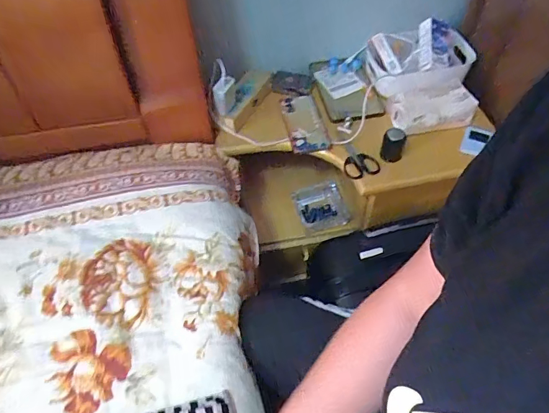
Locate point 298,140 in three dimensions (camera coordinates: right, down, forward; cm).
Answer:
(4.6, -12.5, 80.6)

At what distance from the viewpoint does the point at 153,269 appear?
627 mm

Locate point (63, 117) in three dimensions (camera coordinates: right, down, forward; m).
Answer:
(-0.371, -0.156, 0.741)

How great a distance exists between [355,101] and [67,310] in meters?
0.666

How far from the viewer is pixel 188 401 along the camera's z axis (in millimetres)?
515

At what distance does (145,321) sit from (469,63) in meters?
0.813

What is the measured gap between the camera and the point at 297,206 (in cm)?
92.5

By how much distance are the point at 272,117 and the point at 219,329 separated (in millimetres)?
496

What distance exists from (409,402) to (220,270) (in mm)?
401

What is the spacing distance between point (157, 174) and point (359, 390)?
19.11 inches

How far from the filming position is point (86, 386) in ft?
1.738

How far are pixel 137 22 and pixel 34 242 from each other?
14.55 inches

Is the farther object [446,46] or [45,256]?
[446,46]

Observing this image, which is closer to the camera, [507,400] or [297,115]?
[507,400]

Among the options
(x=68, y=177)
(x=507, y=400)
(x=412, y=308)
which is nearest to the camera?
(x=507, y=400)

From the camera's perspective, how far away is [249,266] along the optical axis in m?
0.667

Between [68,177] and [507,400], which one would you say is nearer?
[507,400]

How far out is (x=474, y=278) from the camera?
0.257 m

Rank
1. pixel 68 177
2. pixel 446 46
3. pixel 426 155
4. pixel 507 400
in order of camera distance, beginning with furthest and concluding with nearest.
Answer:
pixel 446 46 > pixel 426 155 > pixel 68 177 > pixel 507 400

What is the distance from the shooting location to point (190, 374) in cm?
53.1

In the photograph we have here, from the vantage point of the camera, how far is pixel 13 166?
75.3 centimetres

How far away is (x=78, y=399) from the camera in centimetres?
52.2

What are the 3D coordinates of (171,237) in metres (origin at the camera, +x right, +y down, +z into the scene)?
(-0.161, 0.049, 0.656)
